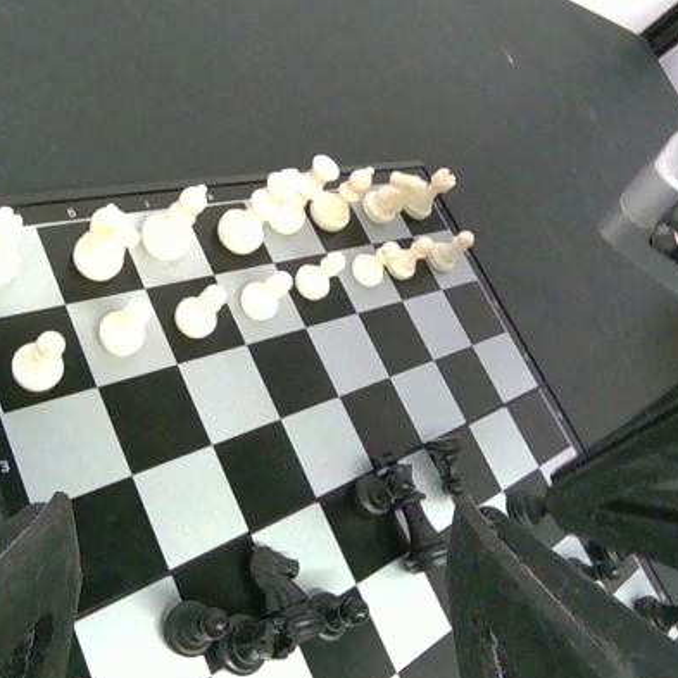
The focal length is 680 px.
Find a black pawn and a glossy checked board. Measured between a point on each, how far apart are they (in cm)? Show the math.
Black pawn: at (345, 613), depth: about 21.7 cm
Glossy checked board: at (192, 451), depth: about 23.2 cm
Gap across the image: about 7.1 cm
Depth gap = 23.2 - 21.7 = 1.5 cm
Straight-line distance = sqrt(gap across the image^2 + depth gap^2) = sqrt(7.1^2 + 1.5^2) = 7.3 cm
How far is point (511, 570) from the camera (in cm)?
7.2
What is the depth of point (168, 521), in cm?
21.6
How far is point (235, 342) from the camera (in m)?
0.261
